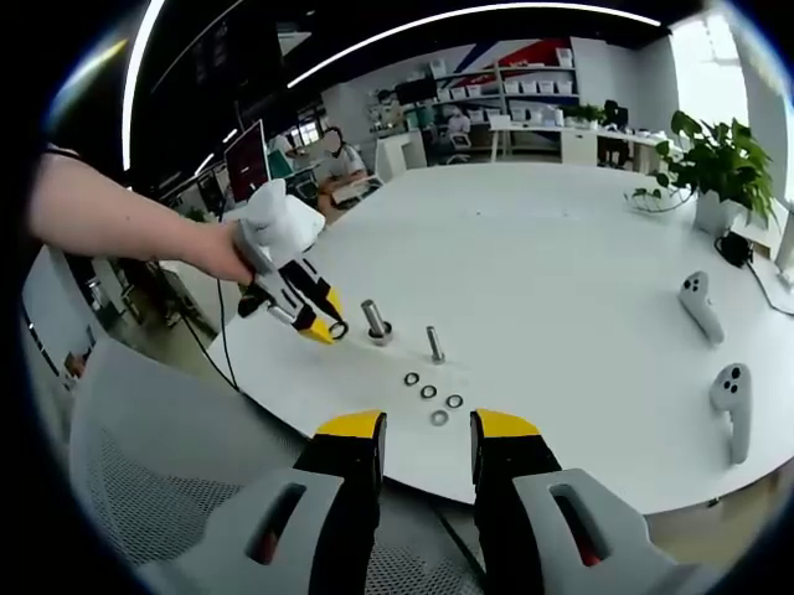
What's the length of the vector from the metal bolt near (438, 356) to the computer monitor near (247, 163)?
~902 millimetres
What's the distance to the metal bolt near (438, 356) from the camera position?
~320 millimetres
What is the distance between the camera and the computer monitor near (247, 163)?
~688 millimetres
